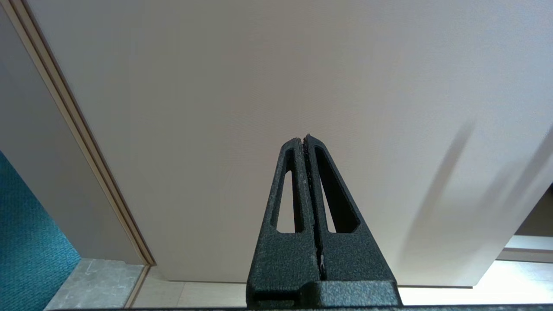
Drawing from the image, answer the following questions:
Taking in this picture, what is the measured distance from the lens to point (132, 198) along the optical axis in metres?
0.664

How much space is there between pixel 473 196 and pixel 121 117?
2.436 feet

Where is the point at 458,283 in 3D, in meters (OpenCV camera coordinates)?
(0.523, 0.358, 0.801)

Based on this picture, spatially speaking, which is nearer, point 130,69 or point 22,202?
point 130,69

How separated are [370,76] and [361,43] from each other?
0.056 meters

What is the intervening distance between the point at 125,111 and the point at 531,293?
114.5 cm

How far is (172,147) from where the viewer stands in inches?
22.31

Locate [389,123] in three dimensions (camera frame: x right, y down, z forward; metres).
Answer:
(0.203, -0.064, 0.507)

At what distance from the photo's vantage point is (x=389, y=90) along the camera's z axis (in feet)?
1.542

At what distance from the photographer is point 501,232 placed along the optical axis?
2.188 feet

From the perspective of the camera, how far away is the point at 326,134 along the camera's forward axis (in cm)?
52.5

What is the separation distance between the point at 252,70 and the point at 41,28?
34.5 centimetres

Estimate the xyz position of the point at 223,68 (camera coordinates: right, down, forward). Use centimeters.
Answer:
(-8.8, -15.0, 46.4)

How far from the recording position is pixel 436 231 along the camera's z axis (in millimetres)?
675

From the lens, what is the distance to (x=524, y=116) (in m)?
0.492

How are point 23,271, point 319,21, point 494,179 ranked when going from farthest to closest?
1. point 23,271
2. point 494,179
3. point 319,21

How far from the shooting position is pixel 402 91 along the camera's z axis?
0.470 m

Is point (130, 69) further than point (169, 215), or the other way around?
point (169, 215)

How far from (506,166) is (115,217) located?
35.95 inches

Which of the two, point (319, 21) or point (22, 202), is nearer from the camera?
point (319, 21)

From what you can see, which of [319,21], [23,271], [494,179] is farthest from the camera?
[23,271]

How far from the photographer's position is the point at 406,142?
53.0cm

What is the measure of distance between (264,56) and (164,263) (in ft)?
2.197
